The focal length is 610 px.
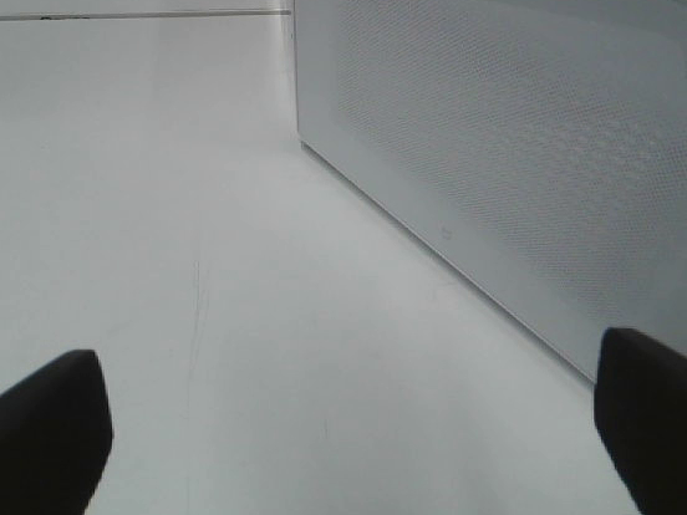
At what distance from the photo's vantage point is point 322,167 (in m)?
0.54

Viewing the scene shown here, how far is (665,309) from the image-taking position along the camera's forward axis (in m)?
0.32

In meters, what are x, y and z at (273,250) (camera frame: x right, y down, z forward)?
(-0.054, -0.005, 0.476)

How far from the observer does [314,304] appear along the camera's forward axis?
1.460ft

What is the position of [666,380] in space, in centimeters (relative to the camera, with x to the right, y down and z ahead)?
(5.1, 1.9, 9.8)

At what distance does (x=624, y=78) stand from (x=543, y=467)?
0.754 feet

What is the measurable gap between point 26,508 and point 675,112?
0.27 metres

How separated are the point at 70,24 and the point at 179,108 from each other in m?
0.20

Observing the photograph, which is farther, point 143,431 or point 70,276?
point 70,276

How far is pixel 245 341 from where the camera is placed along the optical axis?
42.5 centimetres

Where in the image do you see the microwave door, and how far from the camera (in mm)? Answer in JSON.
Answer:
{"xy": [520, 148], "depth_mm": 341}

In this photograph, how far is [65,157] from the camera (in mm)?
538

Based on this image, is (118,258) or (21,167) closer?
(118,258)

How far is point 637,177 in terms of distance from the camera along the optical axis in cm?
29.1

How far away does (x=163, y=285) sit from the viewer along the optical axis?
45.3 centimetres

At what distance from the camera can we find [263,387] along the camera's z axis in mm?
403

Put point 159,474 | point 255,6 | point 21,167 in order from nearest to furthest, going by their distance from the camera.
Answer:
point 159,474, point 21,167, point 255,6

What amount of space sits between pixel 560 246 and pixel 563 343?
8.3 centimetres
